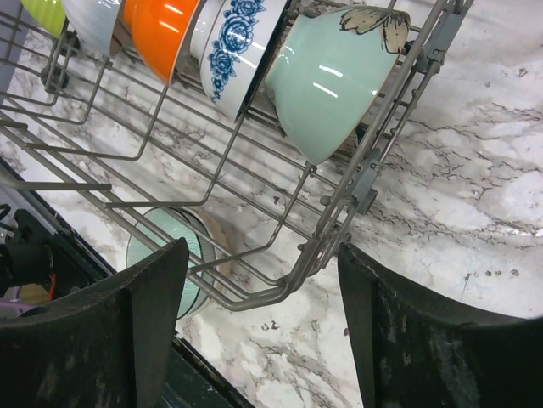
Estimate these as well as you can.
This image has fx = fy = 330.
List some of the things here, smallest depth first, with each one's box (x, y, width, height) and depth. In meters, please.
1. light green bowl: [265, 6, 144, 159], 0.201 m
2. white blue floral bowl: [200, 0, 88, 122], 0.229 m
3. white bowl: [190, 0, 36, 63], 0.243 m
4. orange bowl: [127, 0, 72, 84], 0.272 m
5. white bowl: [62, 0, 68, 57], 0.295 m
6. light green bowl: [126, 208, 90, 111], 0.299 m
7. metal dish rack: [0, 0, 473, 311], 0.339 m
8. white bowl: [182, 208, 49, 110], 0.346 m

